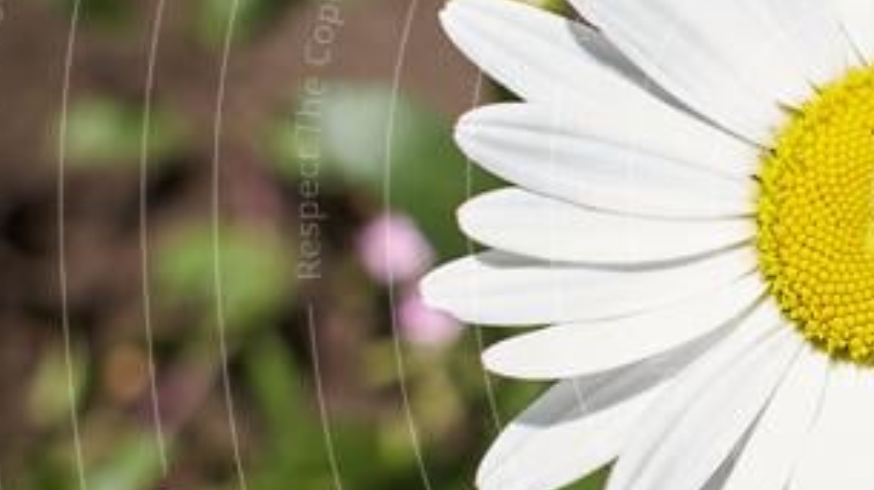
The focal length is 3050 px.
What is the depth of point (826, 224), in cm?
22.6
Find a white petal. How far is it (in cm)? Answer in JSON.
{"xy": [571, 287], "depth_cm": 22.4}
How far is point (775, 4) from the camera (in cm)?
22.4
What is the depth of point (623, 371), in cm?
22.5
